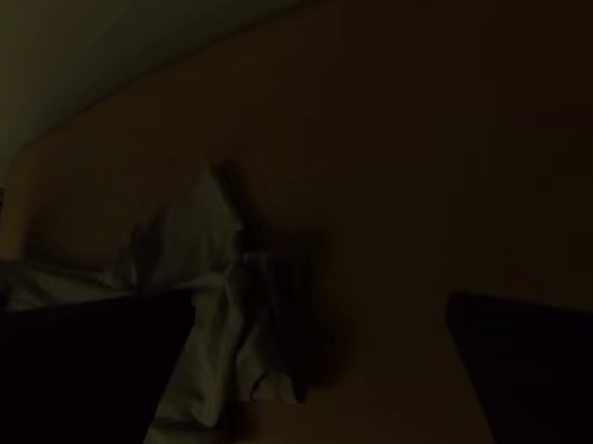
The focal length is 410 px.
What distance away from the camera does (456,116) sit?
12.40 inches

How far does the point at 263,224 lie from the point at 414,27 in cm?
24.0

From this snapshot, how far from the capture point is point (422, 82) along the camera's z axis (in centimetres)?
33.5

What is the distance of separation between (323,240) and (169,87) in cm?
31.6

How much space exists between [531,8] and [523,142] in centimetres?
14.1

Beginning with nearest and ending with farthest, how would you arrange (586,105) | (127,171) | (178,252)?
(586,105) < (178,252) < (127,171)

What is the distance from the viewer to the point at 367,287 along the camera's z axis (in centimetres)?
32.5

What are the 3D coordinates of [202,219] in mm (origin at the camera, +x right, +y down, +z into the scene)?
(-99, -2, 422)

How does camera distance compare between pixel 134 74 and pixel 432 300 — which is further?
pixel 134 74

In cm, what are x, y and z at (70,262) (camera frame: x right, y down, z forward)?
(-33.7, 6.4, 54.1)

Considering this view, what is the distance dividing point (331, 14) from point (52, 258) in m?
0.547

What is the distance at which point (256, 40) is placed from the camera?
0.445m

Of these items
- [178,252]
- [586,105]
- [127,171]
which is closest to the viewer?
[586,105]

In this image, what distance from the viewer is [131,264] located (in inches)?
17.68

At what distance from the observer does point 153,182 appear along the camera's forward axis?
477 millimetres

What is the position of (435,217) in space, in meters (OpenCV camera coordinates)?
(0.109, -0.003, 0.309)

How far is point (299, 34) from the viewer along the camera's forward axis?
0.415 meters

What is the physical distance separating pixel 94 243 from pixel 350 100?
0.391 meters

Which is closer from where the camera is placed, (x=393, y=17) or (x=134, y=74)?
(x=393, y=17)

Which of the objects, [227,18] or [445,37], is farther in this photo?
[227,18]

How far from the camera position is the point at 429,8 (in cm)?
34.5

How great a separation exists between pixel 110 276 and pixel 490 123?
17.54 inches

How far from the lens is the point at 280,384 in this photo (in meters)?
0.324
